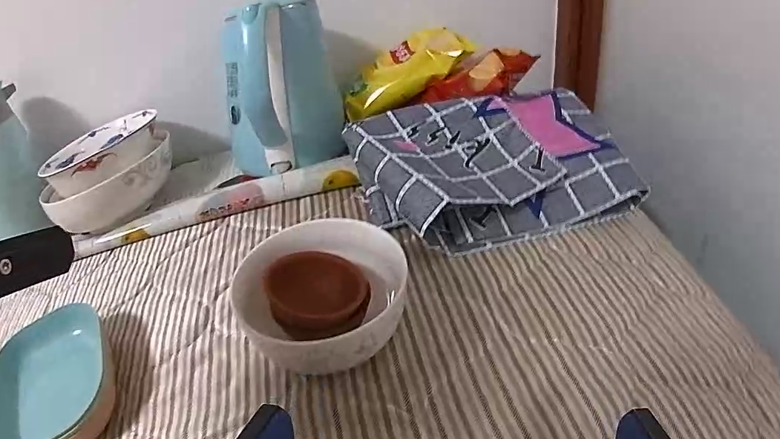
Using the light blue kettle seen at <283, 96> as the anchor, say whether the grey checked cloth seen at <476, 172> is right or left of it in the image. right
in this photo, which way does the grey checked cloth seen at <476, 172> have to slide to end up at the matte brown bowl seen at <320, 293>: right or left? left
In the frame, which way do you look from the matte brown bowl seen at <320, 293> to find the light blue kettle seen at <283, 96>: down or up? up
